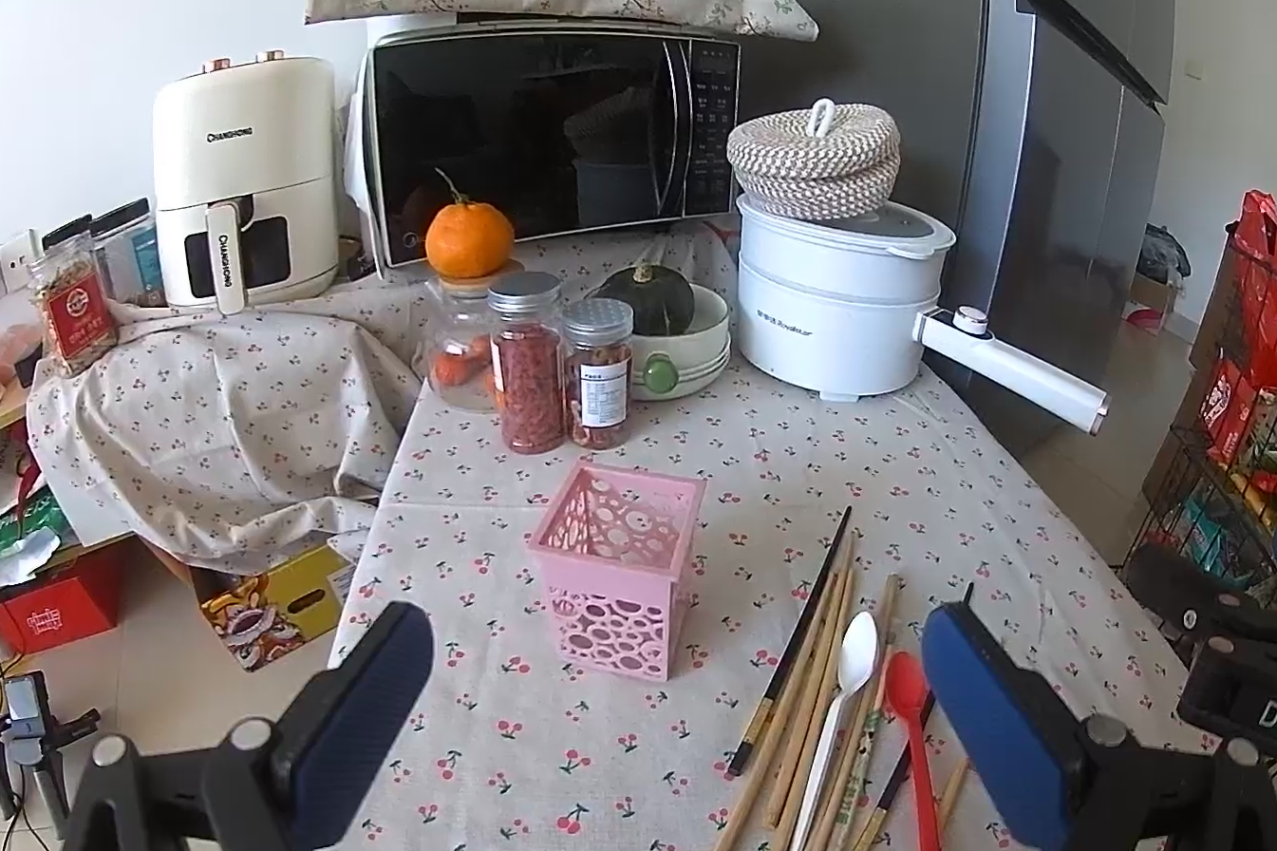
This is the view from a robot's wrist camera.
### Could you tell me the width of the holder, in m?
0.077

